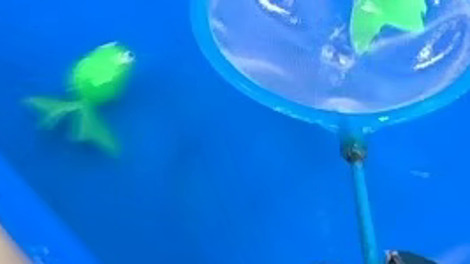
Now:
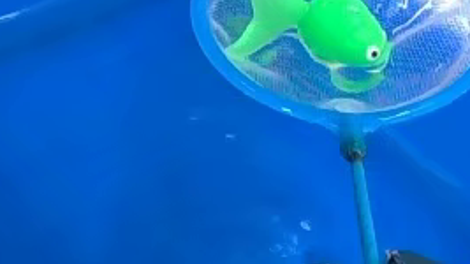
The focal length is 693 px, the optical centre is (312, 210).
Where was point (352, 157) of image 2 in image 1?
on the gripper
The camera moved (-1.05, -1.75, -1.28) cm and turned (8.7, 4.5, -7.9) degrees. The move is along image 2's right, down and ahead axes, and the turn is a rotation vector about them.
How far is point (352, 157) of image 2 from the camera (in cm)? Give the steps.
Match in image 1: it moves with the camera, so can't triangulate
Estimated depth ≈ 16.5 cm
